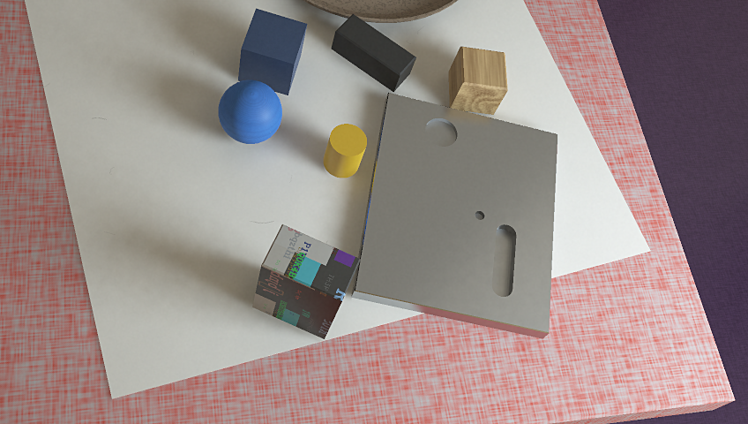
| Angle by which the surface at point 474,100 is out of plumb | 0° |
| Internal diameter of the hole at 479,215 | 0.006 metres |
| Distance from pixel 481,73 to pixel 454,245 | 0.122 metres |
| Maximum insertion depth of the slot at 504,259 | 0.006 metres |
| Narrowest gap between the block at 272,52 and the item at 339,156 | 0.048 metres |
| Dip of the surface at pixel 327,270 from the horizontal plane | 0° |
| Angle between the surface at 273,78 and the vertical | 0° |
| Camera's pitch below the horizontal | 60° |
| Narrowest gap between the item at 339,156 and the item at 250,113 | 0.032 metres |
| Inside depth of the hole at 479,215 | 0.003 metres |
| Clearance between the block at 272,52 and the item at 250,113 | 0.014 metres |
